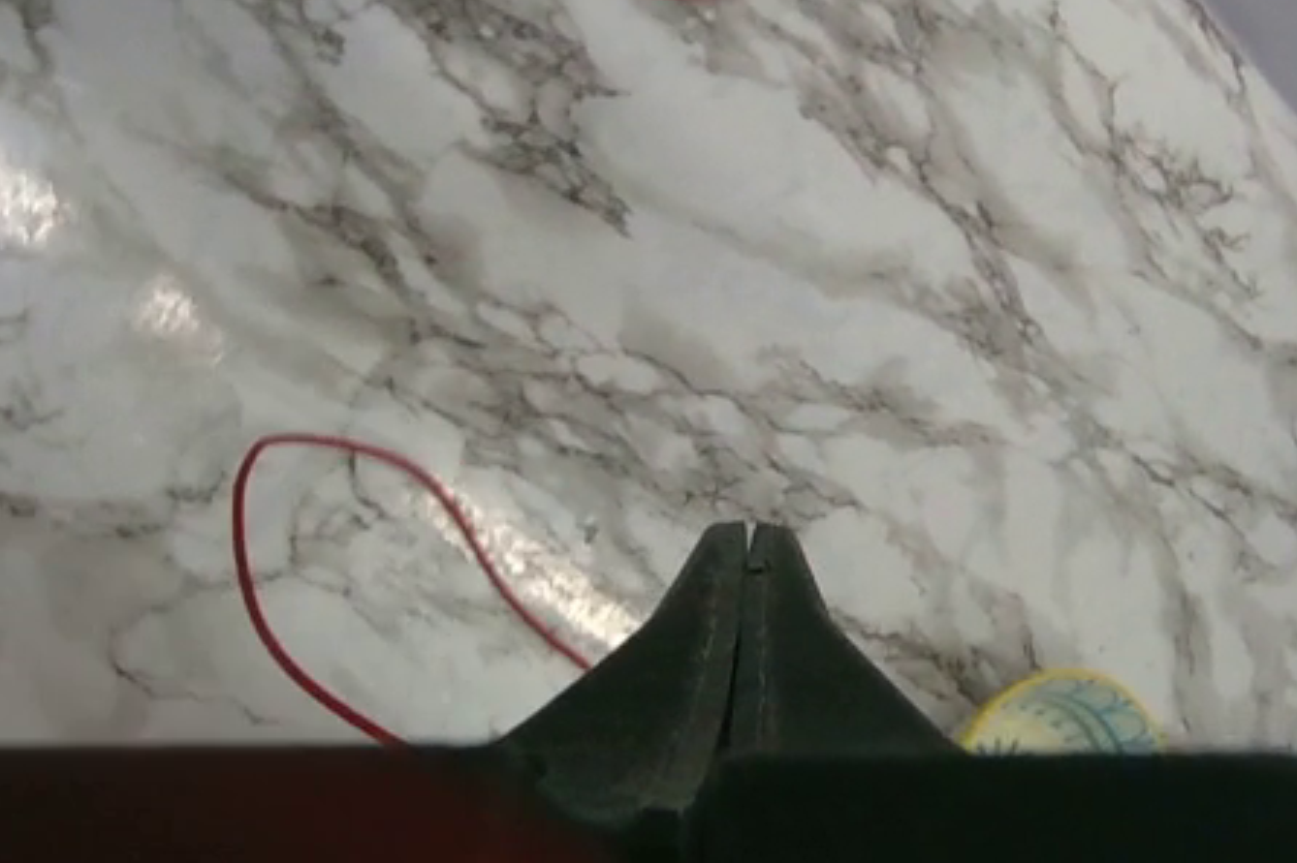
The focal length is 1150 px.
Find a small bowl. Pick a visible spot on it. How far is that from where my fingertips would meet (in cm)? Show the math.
Where the fingertips would meet: at (740, 512), depth ~ 14.9 cm
Small bowl: at (1065, 710), depth ~ 49.9 cm
Forward = object depth - fingertip depth = 49.9 - 14.9 = 35.0 cm
Right of the fingertips ~ 12.8 cm
Down from the fingertips ~ 13.4 cm
Distance = sqrt(forward**2 + right**2 + down**2) = sqrt(35.0**2 + 12.8**2 + 13.4**2) = 39.6 cm
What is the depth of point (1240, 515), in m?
0.603
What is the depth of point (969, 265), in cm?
53.3
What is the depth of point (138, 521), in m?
0.369
